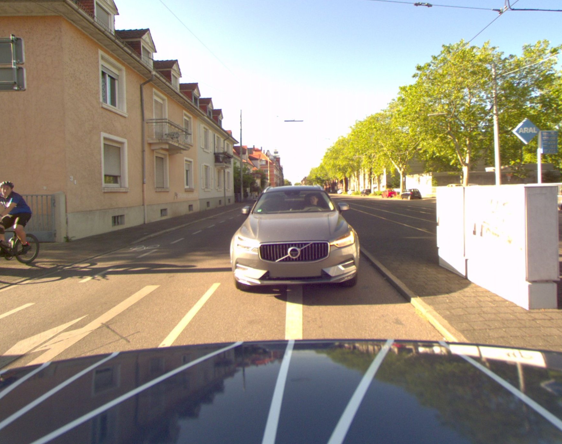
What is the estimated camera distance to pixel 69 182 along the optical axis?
31.7 ft

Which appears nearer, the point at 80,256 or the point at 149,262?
the point at 149,262

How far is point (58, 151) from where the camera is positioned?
9335 millimetres

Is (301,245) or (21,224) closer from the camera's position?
(301,245)

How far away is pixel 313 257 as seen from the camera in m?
3.98

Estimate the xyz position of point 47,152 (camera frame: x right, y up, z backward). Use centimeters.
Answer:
(-735, 220, -934)

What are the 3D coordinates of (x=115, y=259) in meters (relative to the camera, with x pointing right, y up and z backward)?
(-4.41, -0.98, -8.15)

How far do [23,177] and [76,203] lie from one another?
1612 mm

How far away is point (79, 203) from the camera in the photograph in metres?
10.2

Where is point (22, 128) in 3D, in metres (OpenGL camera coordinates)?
(-8.12, 2.97, -9.26)

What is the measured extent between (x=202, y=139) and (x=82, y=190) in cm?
1380

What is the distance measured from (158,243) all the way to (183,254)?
2.64 m

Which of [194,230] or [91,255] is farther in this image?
[194,230]

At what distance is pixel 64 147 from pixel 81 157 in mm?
763

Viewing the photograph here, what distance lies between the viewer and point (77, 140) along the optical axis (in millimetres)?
9893

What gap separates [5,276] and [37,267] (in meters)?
0.78

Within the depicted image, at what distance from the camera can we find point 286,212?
288 inches

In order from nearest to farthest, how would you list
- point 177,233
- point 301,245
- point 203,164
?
point 301,245, point 177,233, point 203,164

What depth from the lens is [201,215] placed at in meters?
20.4

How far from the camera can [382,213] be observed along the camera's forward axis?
1711 centimetres

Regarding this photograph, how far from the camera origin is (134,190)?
1344 cm

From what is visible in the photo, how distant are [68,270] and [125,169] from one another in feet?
22.0

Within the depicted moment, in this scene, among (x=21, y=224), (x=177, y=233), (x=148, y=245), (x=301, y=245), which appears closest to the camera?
(x=301, y=245)
